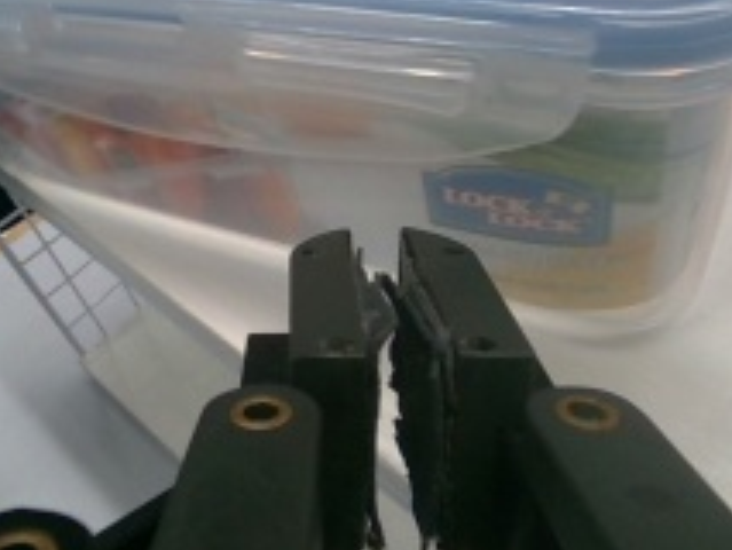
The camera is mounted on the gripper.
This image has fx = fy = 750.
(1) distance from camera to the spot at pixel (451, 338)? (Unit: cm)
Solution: 7.9 cm.
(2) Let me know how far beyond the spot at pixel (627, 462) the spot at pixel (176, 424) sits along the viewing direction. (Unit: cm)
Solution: 30.4 cm.
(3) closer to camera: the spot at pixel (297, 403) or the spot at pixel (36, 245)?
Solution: The spot at pixel (297, 403).
